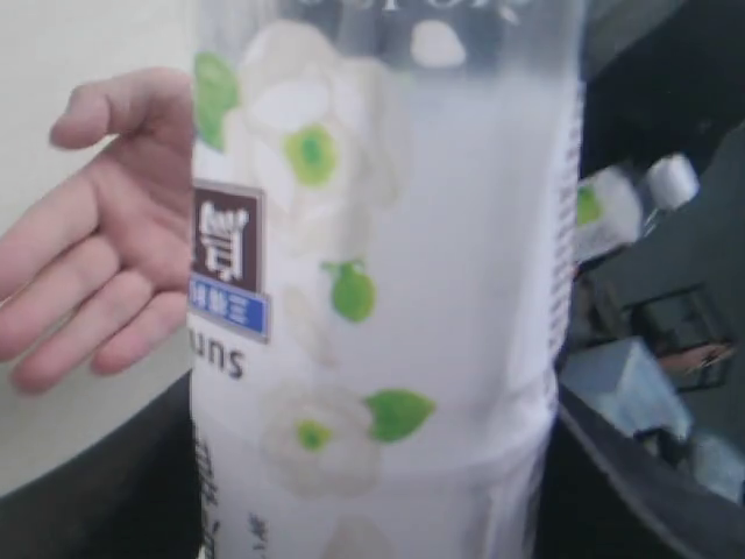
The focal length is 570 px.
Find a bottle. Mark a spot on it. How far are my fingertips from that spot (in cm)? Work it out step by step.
Where the fingertips would meet: pixel (378, 406), depth ≈ 12.0 cm
Bottle: pixel (624, 203), depth ≈ 49.2 cm
Ahead = object depth - fingertip depth = 49.2 - 12.0 = 37.2 cm
Right of the fingertips ≈ 21.5 cm
Down from the fingertips ≈ -7.5 cm
Straight-line distance = √(ahead² + right² + down²) = √(37.2² + 21.5² + (-7.5)²) = 43.6 cm
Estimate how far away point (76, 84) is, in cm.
37.1
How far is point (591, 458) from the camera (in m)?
0.083
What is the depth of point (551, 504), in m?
0.094
